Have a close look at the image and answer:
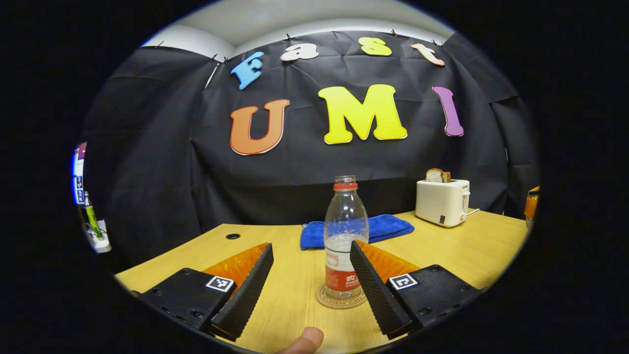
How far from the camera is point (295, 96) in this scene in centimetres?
60.3

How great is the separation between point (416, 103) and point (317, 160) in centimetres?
54.9

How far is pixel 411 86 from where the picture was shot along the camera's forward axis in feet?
1.652

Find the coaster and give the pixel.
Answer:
(342, 303)

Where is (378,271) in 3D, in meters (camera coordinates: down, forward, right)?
(0.074, 0.084, 0.045)

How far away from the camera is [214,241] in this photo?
386 mm

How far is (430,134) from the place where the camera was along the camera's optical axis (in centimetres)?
50.4

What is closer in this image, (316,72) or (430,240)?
(430,240)

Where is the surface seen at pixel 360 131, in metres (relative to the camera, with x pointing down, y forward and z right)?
(-0.209, 0.552, 0.181)

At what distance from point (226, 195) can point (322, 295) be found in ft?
2.028

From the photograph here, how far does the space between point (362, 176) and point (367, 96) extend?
1.269ft

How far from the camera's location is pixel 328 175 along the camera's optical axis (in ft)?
1.857

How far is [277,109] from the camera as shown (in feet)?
1.998

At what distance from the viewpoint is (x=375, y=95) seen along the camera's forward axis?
21.07 inches

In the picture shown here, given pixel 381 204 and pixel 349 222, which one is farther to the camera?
pixel 381 204

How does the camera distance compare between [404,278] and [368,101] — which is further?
[368,101]

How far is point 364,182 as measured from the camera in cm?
55.4

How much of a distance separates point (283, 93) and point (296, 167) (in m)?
0.413
